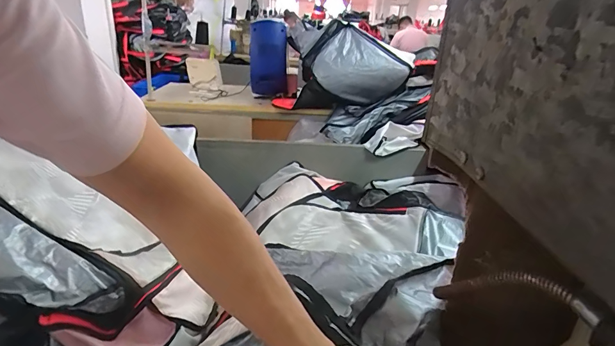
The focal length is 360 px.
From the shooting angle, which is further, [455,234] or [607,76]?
[455,234]

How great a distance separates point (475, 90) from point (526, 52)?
5.7 centimetres

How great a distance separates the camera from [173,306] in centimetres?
68.5

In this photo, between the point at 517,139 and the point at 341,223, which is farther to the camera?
the point at 341,223

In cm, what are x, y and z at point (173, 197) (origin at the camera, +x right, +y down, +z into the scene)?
(-10.5, 1.9, 28.8)

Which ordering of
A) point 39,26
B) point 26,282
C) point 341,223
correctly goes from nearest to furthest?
point 39,26 → point 26,282 → point 341,223

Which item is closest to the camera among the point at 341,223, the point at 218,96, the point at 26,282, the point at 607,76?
the point at 607,76

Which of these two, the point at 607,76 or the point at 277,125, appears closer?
the point at 607,76

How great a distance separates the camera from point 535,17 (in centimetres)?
19.3

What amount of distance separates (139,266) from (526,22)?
0.697 metres

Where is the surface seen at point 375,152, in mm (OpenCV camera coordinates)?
(230, -68, 1230)

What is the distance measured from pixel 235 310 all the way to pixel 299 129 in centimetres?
124.0

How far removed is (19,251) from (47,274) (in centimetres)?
5.8

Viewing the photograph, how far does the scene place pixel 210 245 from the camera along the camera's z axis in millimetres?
303

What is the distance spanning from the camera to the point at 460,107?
27.4 cm

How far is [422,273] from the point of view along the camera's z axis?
0.466 m

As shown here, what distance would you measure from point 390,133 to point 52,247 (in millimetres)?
1035

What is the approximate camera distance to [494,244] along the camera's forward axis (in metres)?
0.382

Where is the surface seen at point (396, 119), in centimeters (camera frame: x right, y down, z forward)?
(34.1, -20.4, 138.9)

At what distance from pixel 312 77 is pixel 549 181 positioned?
1.298 m

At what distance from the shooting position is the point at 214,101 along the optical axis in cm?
169.7

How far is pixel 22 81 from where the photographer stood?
0.210m

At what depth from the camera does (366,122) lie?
55.00 inches
